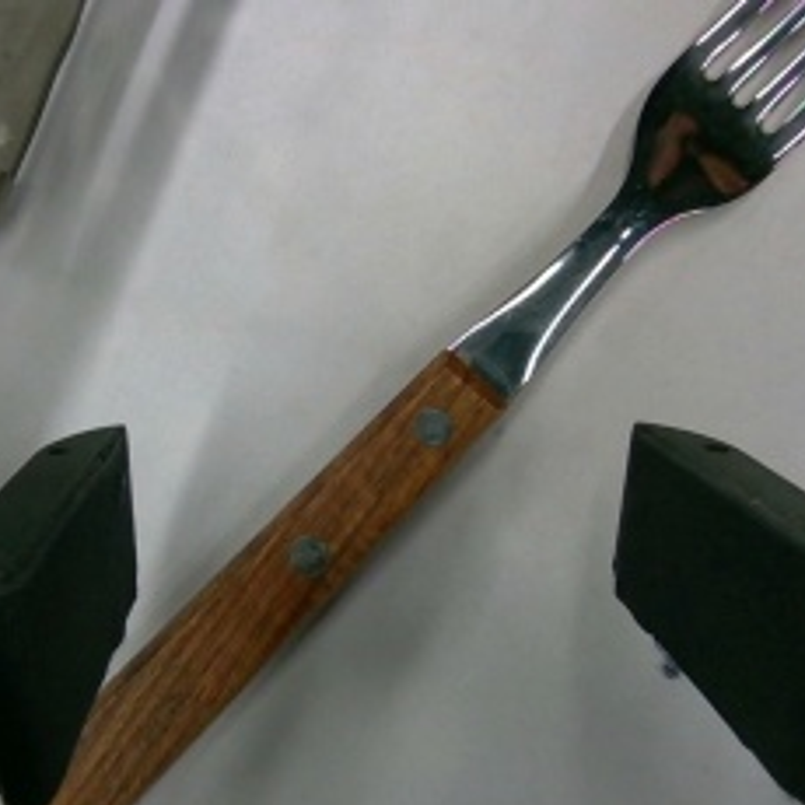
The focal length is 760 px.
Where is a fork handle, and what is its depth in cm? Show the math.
Position in the image: (173, 691)
Endpoints: (226, 568), (292, 632)
Apparent size = √((292 - 226)² + (632 - 568)²) = 92 px
Real size ≈ 1.4 cm
Distance from the camera = focal length · real size / apparent size = 760 · 1.4 / 92 = 11.6 cm
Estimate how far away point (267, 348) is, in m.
0.129
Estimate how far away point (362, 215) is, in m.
0.129
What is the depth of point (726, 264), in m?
0.128
